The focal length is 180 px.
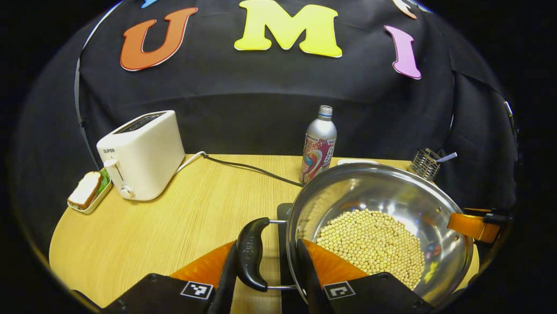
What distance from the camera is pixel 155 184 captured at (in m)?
0.278

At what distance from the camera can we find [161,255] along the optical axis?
171 mm

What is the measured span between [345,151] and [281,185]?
1.235 ft

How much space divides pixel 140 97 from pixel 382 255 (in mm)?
770

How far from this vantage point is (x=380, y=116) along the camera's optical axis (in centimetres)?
55.8

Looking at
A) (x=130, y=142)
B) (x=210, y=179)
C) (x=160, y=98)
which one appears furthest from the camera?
(x=160, y=98)

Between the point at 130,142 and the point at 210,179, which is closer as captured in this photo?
the point at 130,142

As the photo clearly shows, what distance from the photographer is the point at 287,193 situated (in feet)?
1.112

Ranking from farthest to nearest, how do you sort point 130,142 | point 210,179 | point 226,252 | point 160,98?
point 160,98 > point 210,179 > point 130,142 > point 226,252

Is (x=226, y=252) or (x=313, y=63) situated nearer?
(x=226, y=252)

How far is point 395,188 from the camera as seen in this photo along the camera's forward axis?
0.226m

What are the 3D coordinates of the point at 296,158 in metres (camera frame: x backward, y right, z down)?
(-0.469, 0.049, 0.004)

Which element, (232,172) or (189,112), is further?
(189,112)

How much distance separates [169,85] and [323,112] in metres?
0.487

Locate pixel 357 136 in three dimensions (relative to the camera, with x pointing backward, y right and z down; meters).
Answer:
(-0.597, 0.298, -0.093)

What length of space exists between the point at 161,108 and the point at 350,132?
0.670 metres

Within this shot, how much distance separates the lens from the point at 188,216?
0.837 feet

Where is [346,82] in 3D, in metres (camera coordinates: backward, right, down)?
(-0.497, 0.227, -0.288)

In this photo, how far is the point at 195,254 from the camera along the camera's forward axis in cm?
18.8

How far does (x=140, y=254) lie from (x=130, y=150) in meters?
0.200

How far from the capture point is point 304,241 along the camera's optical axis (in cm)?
13.4

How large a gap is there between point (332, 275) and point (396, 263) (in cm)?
15.5

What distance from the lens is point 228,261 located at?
97 mm
